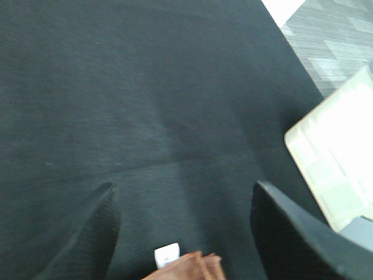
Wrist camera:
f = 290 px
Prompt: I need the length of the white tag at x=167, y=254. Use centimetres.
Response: Roughly 3.0 cm

